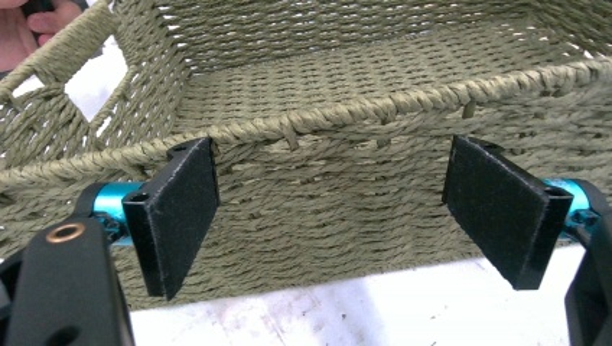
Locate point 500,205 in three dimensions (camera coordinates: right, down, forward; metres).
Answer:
(0.050, 0.009, 0.081)

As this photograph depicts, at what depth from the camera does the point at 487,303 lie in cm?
16.1

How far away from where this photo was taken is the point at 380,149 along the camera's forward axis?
123 millimetres

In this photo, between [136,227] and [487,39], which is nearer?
[136,227]

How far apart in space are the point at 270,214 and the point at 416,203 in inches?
2.62

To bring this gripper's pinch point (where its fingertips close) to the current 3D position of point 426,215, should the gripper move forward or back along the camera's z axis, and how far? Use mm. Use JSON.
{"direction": "forward", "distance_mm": 37}

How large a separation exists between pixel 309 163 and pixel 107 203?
2.73 inches

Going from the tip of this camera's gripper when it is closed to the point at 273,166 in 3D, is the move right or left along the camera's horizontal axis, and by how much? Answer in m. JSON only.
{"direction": "left", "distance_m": 0.021}

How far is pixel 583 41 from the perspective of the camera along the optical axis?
0.273 m

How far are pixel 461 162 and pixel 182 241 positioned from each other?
0.086 metres

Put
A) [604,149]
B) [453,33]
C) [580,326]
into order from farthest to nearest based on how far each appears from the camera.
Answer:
1. [453,33]
2. [604,149]
3. [580,326]

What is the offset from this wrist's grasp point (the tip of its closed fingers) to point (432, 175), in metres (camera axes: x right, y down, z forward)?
(0.045, -0.005, 0.022)

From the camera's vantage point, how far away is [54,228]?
0.066 metres

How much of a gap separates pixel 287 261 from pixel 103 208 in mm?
100

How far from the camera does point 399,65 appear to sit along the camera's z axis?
31.1cm

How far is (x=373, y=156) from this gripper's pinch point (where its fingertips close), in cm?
2.5

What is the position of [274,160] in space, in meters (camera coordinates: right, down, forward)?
(-0.012, -0.005, 0.122)

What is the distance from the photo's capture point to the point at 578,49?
27.9cm

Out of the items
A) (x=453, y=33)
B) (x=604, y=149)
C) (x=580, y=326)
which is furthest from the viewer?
(x=453, y=33)

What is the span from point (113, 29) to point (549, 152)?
0.300 metres

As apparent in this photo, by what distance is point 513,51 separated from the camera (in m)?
0.298

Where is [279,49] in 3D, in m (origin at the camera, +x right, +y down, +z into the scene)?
(-0.029, -0.136, 0.348)

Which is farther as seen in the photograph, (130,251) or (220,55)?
(220,55)

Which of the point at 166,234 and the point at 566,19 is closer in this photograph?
the point at 166,234

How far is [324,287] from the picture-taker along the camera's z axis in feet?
0.588

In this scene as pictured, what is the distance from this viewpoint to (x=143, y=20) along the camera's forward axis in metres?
0.290

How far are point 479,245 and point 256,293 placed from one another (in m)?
0.131
